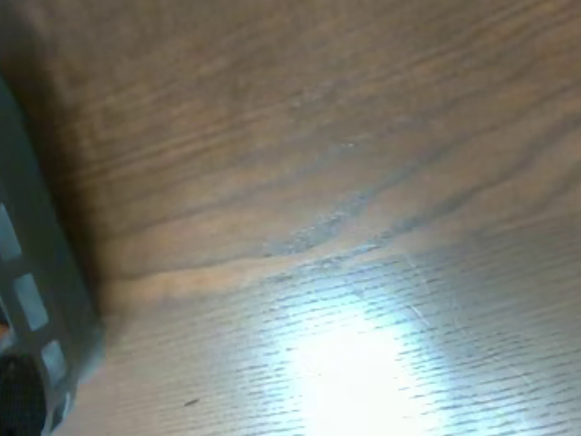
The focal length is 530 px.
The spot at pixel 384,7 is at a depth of 242 millimetres.
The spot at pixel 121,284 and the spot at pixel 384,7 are 210 millimetres apart.
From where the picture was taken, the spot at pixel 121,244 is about 313 millimetres away.
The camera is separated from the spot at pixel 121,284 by 320 millimetres.
